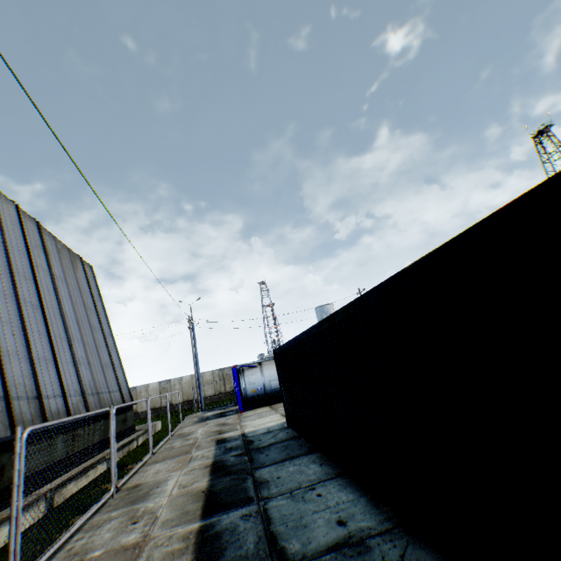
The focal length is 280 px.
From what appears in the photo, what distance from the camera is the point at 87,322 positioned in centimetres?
1501

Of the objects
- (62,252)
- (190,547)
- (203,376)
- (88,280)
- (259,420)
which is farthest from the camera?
(203,376)

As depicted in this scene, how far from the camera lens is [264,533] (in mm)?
4164

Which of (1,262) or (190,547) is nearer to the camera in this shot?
(190,547)

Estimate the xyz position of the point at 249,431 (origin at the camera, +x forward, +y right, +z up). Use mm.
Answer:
(11734, -1302, -6326)

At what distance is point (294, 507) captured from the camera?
15.5 feet

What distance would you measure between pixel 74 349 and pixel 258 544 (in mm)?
12054

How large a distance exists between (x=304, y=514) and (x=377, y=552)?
4.81ft

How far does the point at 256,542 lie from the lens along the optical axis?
3994 mm

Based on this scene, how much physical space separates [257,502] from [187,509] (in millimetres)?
1520

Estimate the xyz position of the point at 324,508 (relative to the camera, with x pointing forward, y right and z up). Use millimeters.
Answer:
(4477, 706, -3644)

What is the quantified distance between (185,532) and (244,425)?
9.10 m

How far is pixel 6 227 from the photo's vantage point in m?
11.0

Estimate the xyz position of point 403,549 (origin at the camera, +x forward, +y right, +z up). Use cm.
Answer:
(324, 142, -311)

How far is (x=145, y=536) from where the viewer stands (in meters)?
4.86

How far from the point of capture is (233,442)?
34.3 ft

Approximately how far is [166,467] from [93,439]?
4962 millimetres

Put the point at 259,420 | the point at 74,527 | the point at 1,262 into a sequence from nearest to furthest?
the point at 74,527 < the point at 1,262 < the point at 259,420

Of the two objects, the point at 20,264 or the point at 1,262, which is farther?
the point at 20,264

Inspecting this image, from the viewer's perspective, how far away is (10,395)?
7.79 metres

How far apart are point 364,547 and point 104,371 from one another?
15423 mm

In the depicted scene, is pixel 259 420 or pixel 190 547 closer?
pixel 190 547

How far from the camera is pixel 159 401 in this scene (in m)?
32.2
